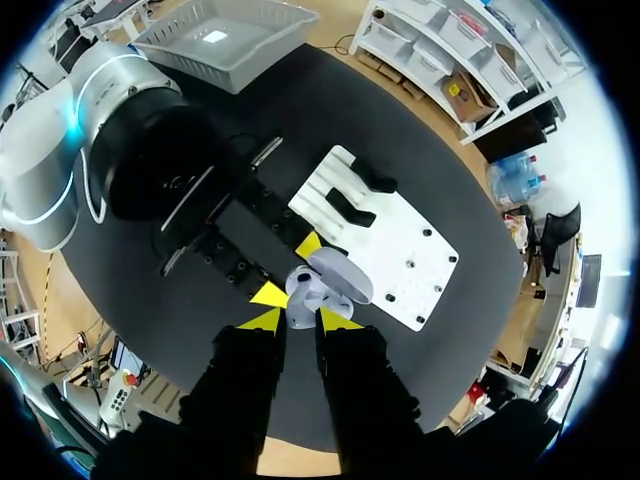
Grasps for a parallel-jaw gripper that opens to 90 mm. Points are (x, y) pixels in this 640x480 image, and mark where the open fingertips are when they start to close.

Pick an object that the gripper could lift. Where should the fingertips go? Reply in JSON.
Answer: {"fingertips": [[336, 222], [353, 198]]}

